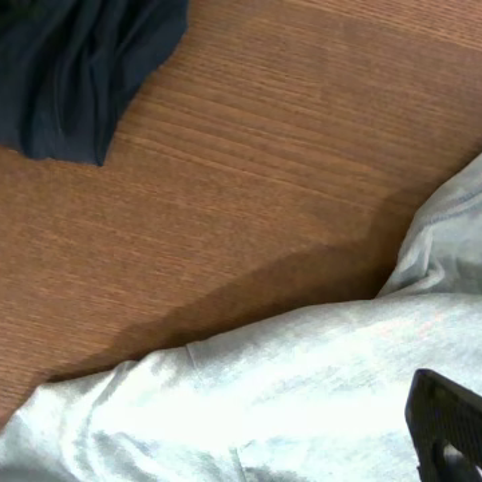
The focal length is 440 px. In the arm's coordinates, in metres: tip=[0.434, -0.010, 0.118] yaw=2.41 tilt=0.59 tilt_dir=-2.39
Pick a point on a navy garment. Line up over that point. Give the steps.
Navy garment: at (22, 71)
Where the gripper would land: (182, 340)
Offset right in the picture ≈ -0.076 m
Offset up in the picture ≈ 0.122 m
Picture right, in the arm's axes = (cos(yaw), sin(yaw)) = (cos(2.41), sin(2.41)) = (-0.744, 0.668)
Picture up, in the arm's axes = (-sin(yaw), cos(yaw)) = (-0.668, -0.744)
Move = offset right × picture right + offset up × picture up = -0.076 × (-0.744, 0.668) + 0.122 × (-0.668, -0.744) = (-0.025, -0.142) m
Target = tip + move = (0.434, -0.010) + (-0.025, -0.142) = (0.409, -0.152) m
Distance to move = √((-0.025)² + (-0.142)²) = 0.144 m
Lined up before the move (within 0.02 m)? 0.144 ≥ 0.02, so no
